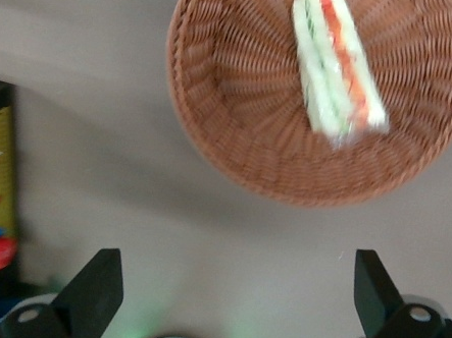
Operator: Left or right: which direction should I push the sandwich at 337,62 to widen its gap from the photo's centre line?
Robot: Right.
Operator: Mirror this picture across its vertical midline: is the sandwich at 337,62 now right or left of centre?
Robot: Left.
